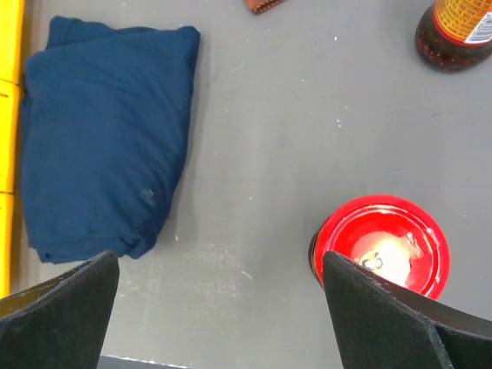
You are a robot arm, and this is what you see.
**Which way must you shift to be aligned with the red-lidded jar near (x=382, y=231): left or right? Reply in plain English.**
From what I can see, right.

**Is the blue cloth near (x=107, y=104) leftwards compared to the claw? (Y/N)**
Y

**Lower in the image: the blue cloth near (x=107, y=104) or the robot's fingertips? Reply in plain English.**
In the image, the robot's fingertips appear lower than the blue cloth near (x=107, y=104).

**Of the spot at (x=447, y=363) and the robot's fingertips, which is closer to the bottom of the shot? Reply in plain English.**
The spot at (x=447, y=363) is closer to the bottom edge than the robot's fingertips.

